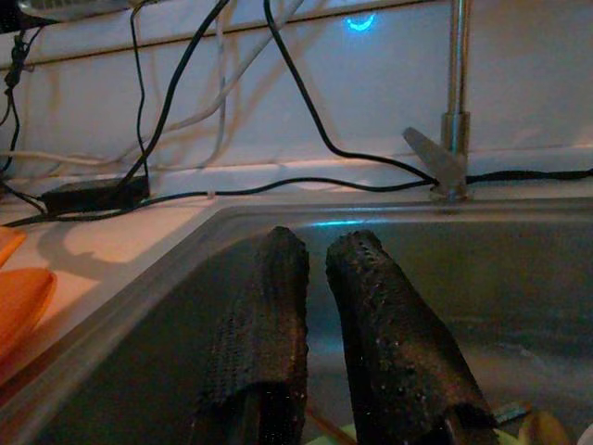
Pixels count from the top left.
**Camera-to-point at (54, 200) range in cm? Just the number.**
49.4

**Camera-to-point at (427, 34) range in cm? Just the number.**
36.9

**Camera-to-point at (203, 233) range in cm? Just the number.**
37.8

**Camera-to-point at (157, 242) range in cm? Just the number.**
37.2

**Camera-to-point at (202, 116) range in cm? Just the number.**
46.1

